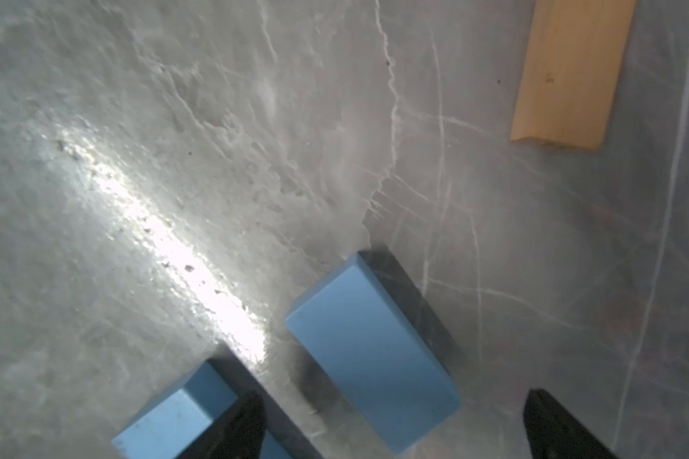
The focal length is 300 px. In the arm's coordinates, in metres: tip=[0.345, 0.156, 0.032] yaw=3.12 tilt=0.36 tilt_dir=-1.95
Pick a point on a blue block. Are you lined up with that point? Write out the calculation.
Blue block: at (374, 350)
Where the gripper would land: (392, 402)
Error right in the picture ≈ -0.005 m
Error up in the picture ≈ 0.017 m
Picture right, in the arm's axes = (cos(yaw), sin(yaw)) = (cos(3.12), sin(3.12)) = (-1.000, 0.022)
Picture up, in the arm's axes = (-sin(yaw), cos(yaw)) = (-0.022, -1.000)
Move = error right * picture right + error up * picture up = -0.005 * (-1.000, 0.022) + 0.017 * (-0.022, -1.000) = (0.005, -0.017) m
Target = tip + move = (0.345, 0.156) + (0.005, -0.017) = (0.350, 0.139) m
Distance to move = sqrt(0.005^2 + (-0.017)^2) = 0.018 m
Lined up (within 0.02 m)? 0.018 < 0.02, so yes
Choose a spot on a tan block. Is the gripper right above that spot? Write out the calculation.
Tan block: at (573, 59)
Where the gripper would land: (392, 402)
Error right in the picture ≈ 0.055 m
Error up in the picture ≈ 0.101 m
Picture right, in the arm's axes = (cos(yaw), sin(yaw)) = (cos(3.12), sin(3.12)) = (-1.000, 0.022)
Picture up, in the arm's axes = (-sin(yaw), cos(yaw)) = (-0.022, -1.000)
Move = error right * picture right + error up * picture up = 0.055 * (-1.000, 0.022) + 0.101 * (-0.022, -1.000) = (-0.057, -0.100) m
Target = tip + move = (0.345, 0.156) + (-0.057, -0.100) = (0.288, 0.056) m
Distance to move = sqrt((-0.057)^2 + (-0.100)^2) = 0.115 m
Lined up (within 0.02 m)? 0.115 >= 0.02, so no
